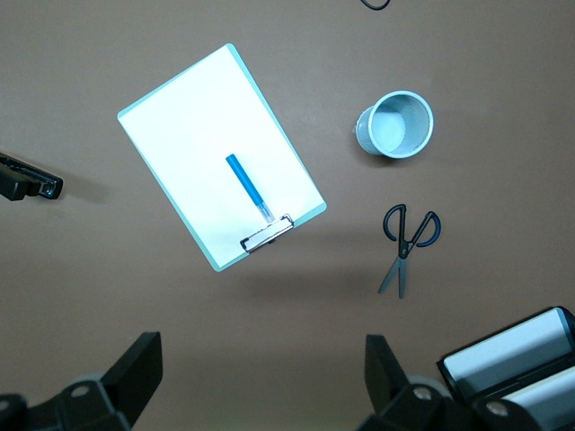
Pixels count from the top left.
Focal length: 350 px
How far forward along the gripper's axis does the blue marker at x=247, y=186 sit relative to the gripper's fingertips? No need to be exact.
41 cm
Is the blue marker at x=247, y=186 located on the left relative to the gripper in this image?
yes
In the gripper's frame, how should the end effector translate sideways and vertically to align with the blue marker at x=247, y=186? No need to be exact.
5 cm left, 6 cm up
